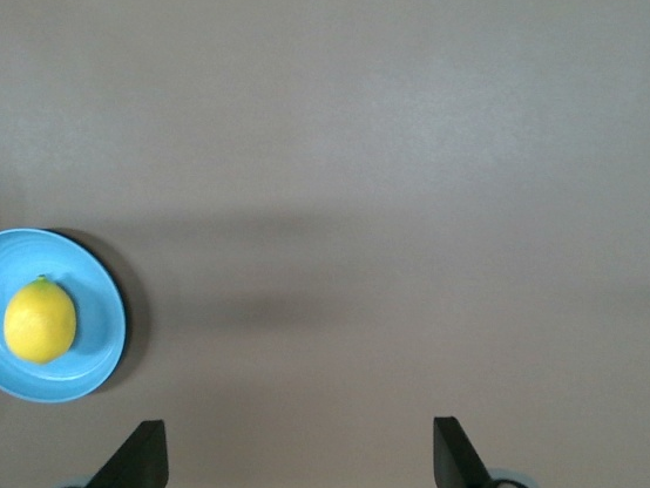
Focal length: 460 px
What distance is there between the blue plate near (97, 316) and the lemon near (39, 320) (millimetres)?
I'd say 62 millimetres.

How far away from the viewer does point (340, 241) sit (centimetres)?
Its depth is about 47.8 centimetres.

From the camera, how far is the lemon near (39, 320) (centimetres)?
Roughly 45.8 centimetres.

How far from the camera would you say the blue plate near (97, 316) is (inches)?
That's 20.1 inches.

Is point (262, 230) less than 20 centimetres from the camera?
no

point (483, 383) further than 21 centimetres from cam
yes

